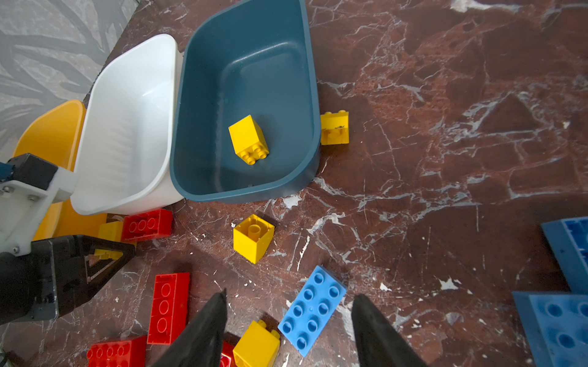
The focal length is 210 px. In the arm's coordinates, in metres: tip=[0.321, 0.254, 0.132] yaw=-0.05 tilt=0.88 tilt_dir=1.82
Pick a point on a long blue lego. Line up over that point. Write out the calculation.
Long blue lego: at (311, 306)
Spot straight below the gripper: (321, 285)
Gap right in the image ≈ -0.010 m
Gap up in the image ≈ -0.016 m
Image right, in the arm's axes = (cos(yaw), sin(yaw)) = (cos(-0.05), sin(-0.05)) = (0.999, -0.050)
Image up, in the arm's axes = (-sin(yaw), cos(yaw)) = (0.050, 0.999)
Move = gap right · image right + gap up · image up = -0.010 · (0.999, -0.050) + (-0.016) · (0.050, 0.999) = (-0.011, -0.015) m
Target = tip + move = (0.321, 0.254) + (-0.011, -0.015) = (0.310, 0.239) m
Distance to move = √((-0.011)² + (-0.015)²) = 0.019 m
Already lined up (within 0.02 m)? 0.019 < 0.02, so yes
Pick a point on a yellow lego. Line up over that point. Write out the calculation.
Yellow lego: at (334, 127)
Spot straight below the gripper: (321, 285)
Gap right in the image ≈ 0.025 m
Gap up in the image ≈ 0.140 m
Image right, in the arm's axes = (cos(yaw), sin(yaw)) = (cos(-0.05), sin(-0.05)) = (0.999, -0.050)
Image up, in the arm's axes = (-sin(yaw), cos(yaw)) = (0.050, 0.999)
Move = gap right · image right + gap up · image up = 0.025 · (0.999, -0.050) + 0.140 · (0.050, 0.999) = (0.032, 0.139) m
Target = tip + move = (0.321, 0.254) + (0.032, 0.139) = (0.353, 0.393) m
Distance to move = √(0.032² + 0.139²) = 0.143 m
Already lined up (within 0.02 m)? 0.143 ≥ 0.02, so no
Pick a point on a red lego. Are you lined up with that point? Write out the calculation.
Red lego: at (146, 224)
Spot straight below the gripper: (321, 285)
Gap right in the image ≈ -0.223 m
Gap up in the image ≈ 0.065 m
Image right, in the arm's axes = (cos(yaw), sin(yaw)) = (cos(-0.05), sin(-0.05)) = (0.999, -0.050)
Image up, in the arm's axes = (-sin(yaw), cos(yaw)) = (0.050, 0.999)
Move = gap right · image right + gap up · image up = -0.223 · (0.999, -0.050) + 0.065 · (0.050, 0.999) = (-0.220, 0.076) m
Target = tip + move = (0.321, 0.254) + (-0.220, 0.076) = (0.101, 0.330) m
Distance to move = √((-0.220)² + 0.076²) = 0.233 m
Lined up (within 0.02 m)? 0.233 ≥ 0.02, so no
